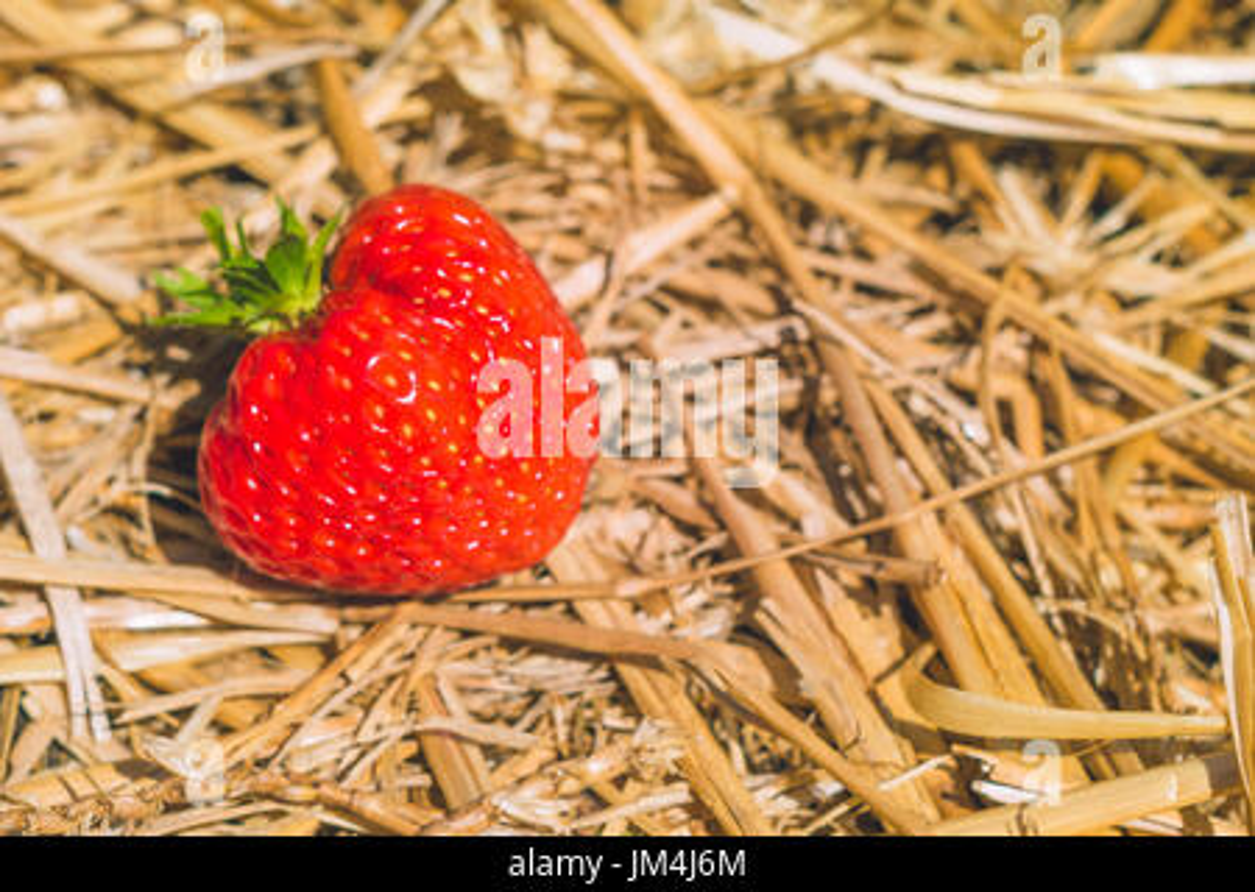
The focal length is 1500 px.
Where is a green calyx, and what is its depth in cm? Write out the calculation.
Location: (252, 280)
Edge pixels: (154, 321), (324, 255)
Span in pixels = √((324 - 154)² + (321 - 255)²) = 182 px
Real span ≈ 1.6 cm
Depth = focal length × real span / span in pixels = 1500 × 1.6 / 182 = 13.2 cm
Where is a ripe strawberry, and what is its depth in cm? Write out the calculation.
Location: (391, 400)
Edge pixels: (285, 210), (464, 583)
Span in pixels = √((464 - 285)² + (583 - 210)²) = 414 px
Real span ≈ 3.7 cm
Depth = focal length × real span / span in pixels = 1500 × 3.7 / 414 = 13.4 cm
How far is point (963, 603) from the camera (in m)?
0.15
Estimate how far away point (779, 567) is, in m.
0.15
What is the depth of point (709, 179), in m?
0.17
